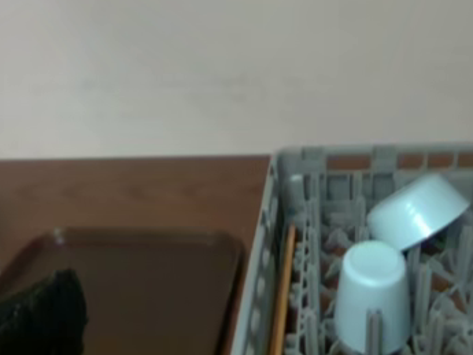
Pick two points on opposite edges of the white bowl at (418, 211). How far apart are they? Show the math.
Actual span: about 5.6 cm
Opposite edges: (402, 190), (430, 236)
Span in the image = sqrt((430 - 402)^2 + (236 - 190)^2) = 54 px
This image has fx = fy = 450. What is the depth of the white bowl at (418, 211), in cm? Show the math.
Distance = focal length * actual span / span in the image = 450 * 5.6 / 54 = 46.7 cm
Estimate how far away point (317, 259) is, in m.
0.490
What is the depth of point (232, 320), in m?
0.484
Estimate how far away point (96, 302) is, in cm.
51.9
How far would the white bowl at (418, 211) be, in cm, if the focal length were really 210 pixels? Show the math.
Distance = focal length * actual span / span in the image = 210 * 5.6 / 54 = 21.8 cm
